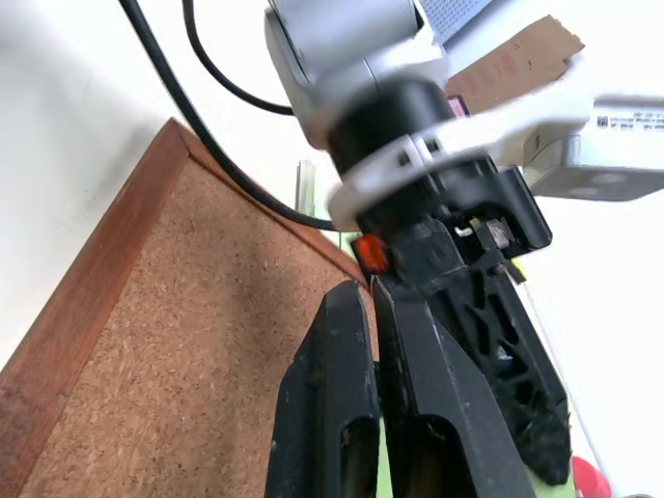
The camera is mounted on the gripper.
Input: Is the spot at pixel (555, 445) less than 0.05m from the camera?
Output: No.
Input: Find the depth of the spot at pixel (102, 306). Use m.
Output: 0.136m.
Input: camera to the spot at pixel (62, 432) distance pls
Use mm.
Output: 110mm.
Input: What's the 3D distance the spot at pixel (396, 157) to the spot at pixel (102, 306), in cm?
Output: 10.8cm.
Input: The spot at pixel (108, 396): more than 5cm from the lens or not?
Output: Yes.
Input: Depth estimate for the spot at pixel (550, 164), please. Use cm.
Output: 13.0cm.
